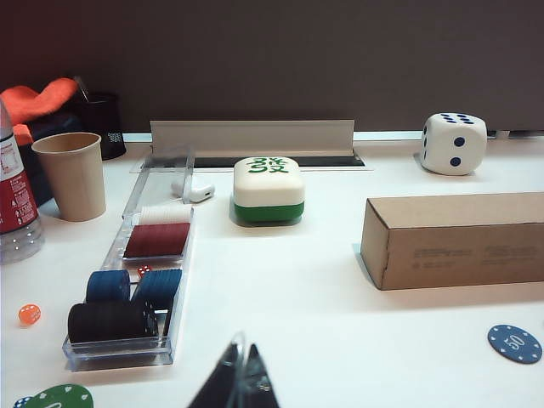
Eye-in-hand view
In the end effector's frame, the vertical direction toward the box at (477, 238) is down.
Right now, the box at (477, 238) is 12.5in from the gripper tips.
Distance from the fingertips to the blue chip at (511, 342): 11.7in.
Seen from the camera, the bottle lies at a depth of 15.5in.
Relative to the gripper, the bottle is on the left.
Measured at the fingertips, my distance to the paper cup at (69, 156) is 16.3in.
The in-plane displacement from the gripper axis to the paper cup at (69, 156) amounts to 8.9in left and 3.2in down.
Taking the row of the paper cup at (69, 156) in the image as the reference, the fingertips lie below it.
